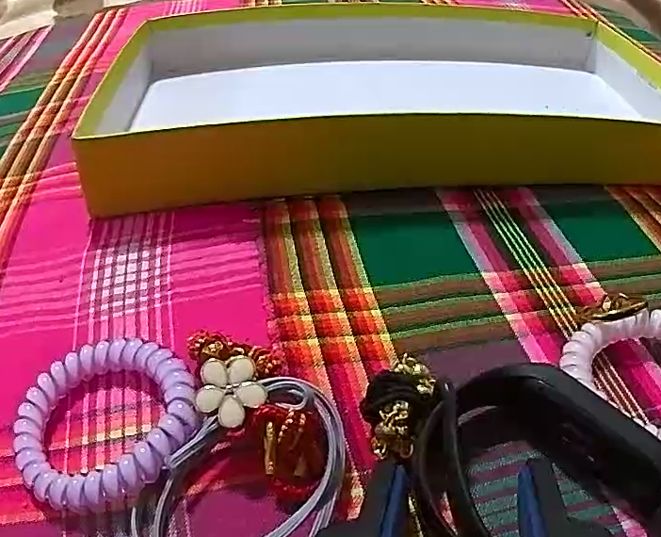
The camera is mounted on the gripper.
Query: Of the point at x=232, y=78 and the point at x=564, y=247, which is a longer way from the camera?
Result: the point at x=232, y=78
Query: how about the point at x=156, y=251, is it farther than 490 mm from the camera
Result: no
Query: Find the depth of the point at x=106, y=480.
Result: 121 mm
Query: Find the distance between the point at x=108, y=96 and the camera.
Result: 235 mm
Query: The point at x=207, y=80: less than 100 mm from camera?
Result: no
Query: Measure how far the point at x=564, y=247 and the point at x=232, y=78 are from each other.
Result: 201 mm
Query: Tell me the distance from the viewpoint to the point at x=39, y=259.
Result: 195 mm
